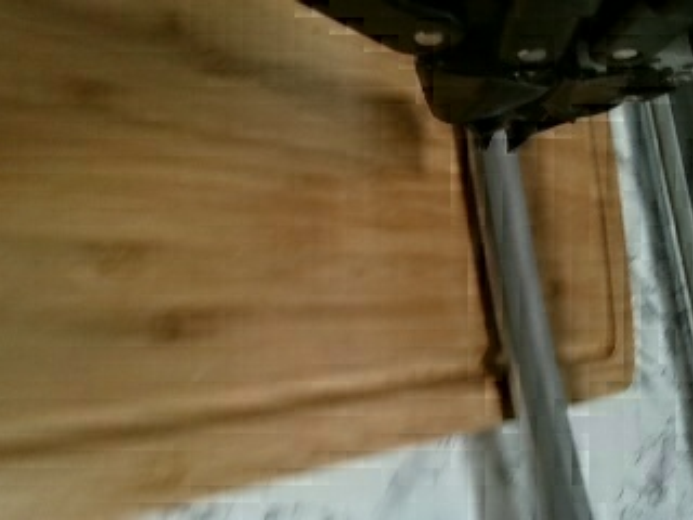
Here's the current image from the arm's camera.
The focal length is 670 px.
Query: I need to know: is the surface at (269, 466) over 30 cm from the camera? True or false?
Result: false
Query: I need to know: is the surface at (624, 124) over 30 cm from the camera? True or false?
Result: true
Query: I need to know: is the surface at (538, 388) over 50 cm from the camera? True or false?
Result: false
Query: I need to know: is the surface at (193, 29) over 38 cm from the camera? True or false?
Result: false
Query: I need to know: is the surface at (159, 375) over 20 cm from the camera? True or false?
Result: false
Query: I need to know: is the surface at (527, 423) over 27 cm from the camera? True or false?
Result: false
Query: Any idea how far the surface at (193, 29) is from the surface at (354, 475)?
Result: 13.2 cm
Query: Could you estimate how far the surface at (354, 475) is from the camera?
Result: 19.8 cm
